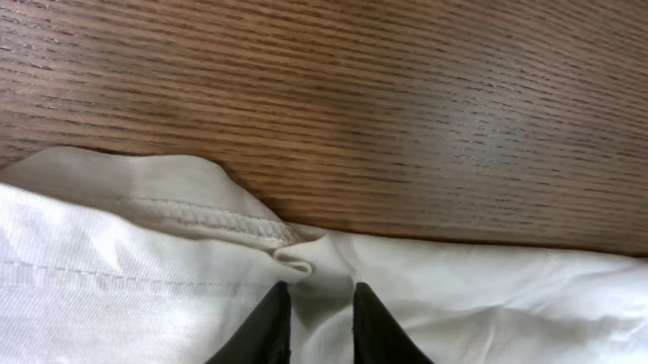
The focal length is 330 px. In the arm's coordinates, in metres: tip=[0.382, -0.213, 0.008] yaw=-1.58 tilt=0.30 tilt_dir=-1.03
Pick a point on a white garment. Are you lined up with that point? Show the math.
White garment: at (147, 253)
Going straight down, the gripper lands at: (312, 277)
Offset right in the picture ≈ -0.047 m
Offset up in the picture ≈ 0.014 m
Picture right, in the arm's axes = (cos(yaw), sin(yaw)) = (cos(-1.58), sin(-1.58)) = (-0.009, -1.000)
Picture up, in the arm's axes = (-sin(yaw), cos(yaw)) = (1.000, -0.009)
Move = offset right * picture right + offset up * picture up = -0.047 * (-0.009, -1.000) + 0.014 * (1.000, -0.009) = (0.014, 0.047) m
Goal = tip + move = (0.382, -0.213) + (0.014, 0.047) = (0.396, -0.166) m
Length of the move = sqrt(0.014^2 + 0.047^2) = 0.049 m
Lined up (within 0.02 m)? 0.049 >= 0.02, so no
